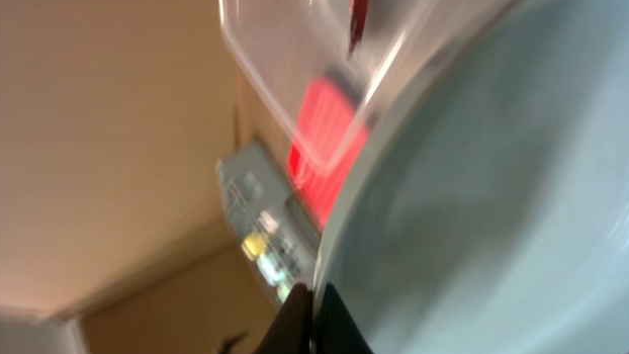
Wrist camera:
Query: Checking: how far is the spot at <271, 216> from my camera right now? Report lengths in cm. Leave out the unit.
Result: 70.4
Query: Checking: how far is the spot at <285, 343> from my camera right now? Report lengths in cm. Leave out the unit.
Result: 6.0
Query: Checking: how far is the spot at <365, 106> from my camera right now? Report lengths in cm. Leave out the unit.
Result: 35.8
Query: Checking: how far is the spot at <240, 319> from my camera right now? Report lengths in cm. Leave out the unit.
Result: 112.0
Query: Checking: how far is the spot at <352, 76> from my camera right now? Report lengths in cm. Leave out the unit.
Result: 34.9
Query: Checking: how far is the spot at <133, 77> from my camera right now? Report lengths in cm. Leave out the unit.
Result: 54.7
